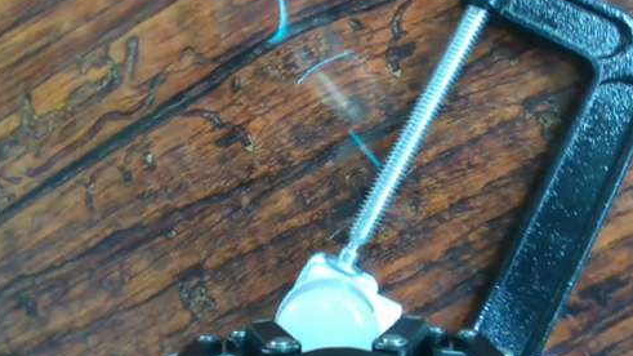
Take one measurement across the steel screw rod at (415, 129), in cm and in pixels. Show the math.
Actual size ≈ 17.2 cm
Edge pixels: (344, 266), (480, 8)
Size in pixels = √((480 - 344)² + (266 - 8)²) = 292 px
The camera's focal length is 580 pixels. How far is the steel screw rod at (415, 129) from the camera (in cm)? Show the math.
Depth = focal length · actual size / size in pixels = 580 · 17.2 / 292 = 34.2 cm
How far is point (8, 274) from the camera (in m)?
0.37
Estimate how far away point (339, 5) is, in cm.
37.0
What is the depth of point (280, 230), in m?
0.37
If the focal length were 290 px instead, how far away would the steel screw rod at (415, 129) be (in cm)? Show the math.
Depth = focal length · actual size / size in pixels = 290 · 17.2 / 292 = 17.1 cm
